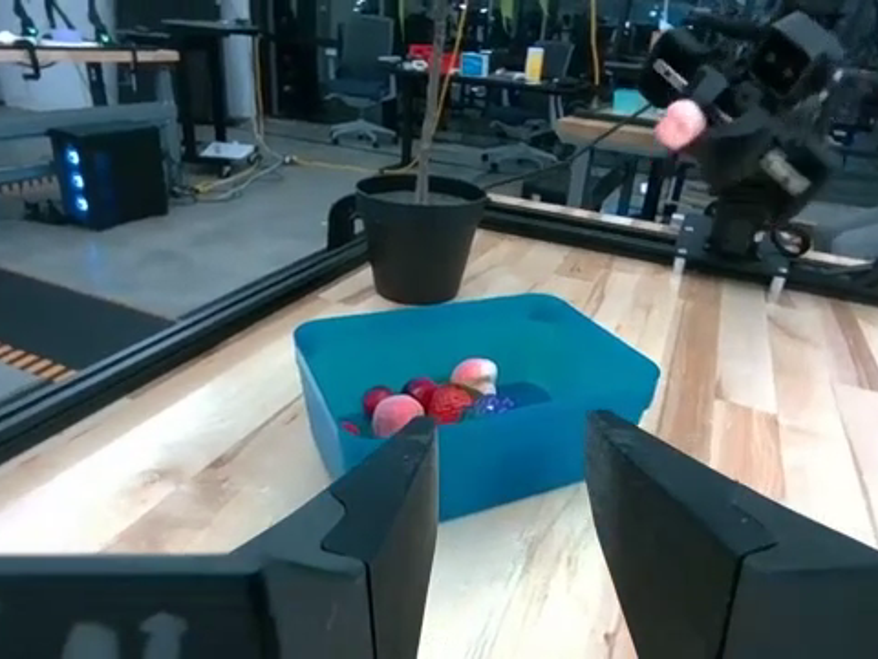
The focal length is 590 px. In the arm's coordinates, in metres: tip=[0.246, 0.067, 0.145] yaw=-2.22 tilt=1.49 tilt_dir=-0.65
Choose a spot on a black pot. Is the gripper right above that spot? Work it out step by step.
Black pot: pixel (417, 235)
Spot straight below the gripper: below the image
Offset right in the image ≈ -0.037 m
Offset up in the image ≈ 0.413 m
Image right, in the arm's axes = (cos(yaw), sin(yaw)) = (cos(-2.22), sin(-2.22)) = (-0.605, -0.797)
Image up, in the arm's axes = (-sin(yaw), cos(yaw)) = (0.797, -0.605)
Move = offset right × image right + offset up × image up = -0.037 × (-0.605, -0.797) + 0.413 × (0.797, -0.605) = (0.352, -0.220) m
Goal = tip + move = (0.246, 0.067) + (0.352, -0.220) = (0.598, -0.153) m
Length of the move = √(0.352² + (-0.220)²) = 0.415 m
Lined up (within 0.02 m)? 0.415 ≥ 0.02, so no
